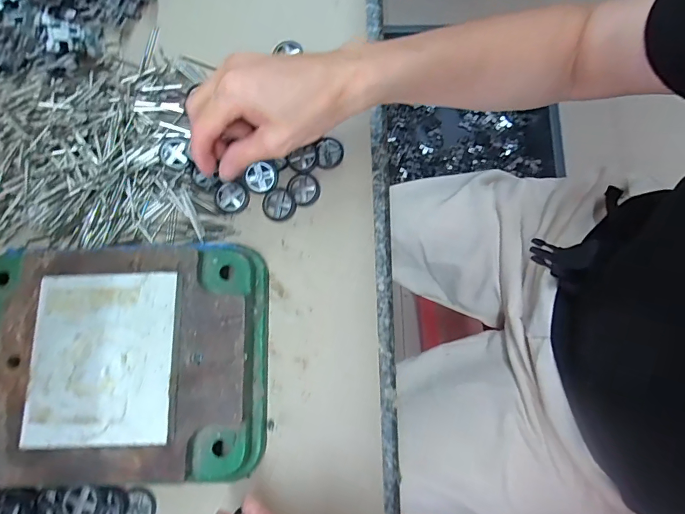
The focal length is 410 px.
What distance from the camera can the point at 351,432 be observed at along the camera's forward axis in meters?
0.31

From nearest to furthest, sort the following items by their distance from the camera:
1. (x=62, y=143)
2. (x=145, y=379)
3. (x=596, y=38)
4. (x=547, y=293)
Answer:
(x=145, y=379) → (x=596, y=38) → (x=62, y=143) → (x=547, y=293)

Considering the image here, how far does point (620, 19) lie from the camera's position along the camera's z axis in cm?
28.5

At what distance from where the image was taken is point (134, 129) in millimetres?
338

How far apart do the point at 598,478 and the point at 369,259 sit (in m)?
0.29

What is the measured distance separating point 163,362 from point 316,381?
10.9 cm

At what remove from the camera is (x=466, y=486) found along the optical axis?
0.41 m

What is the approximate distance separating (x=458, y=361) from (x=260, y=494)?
303 millimetres

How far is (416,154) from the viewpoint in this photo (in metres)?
0.94

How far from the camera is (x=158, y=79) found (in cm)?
35.6

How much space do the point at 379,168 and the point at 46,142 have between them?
0.28 meters

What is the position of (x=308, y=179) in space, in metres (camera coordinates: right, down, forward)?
(-0.028, -0.064, 0.335)

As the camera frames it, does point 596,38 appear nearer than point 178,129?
Yes

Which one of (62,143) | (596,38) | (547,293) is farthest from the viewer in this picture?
(547,293)

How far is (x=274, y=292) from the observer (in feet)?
1.06

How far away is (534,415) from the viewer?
1.373ft

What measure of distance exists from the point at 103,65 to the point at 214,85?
6.89 inches

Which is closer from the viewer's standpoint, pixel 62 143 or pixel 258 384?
pixel 258 384

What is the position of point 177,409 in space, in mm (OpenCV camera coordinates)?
(-107, 98, 265)

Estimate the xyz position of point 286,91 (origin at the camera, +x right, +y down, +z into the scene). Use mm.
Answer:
(-36, -104, 252)

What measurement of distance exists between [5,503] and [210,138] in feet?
0.94

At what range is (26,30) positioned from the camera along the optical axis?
351 millimetres

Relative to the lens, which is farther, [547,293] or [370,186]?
[547,293]
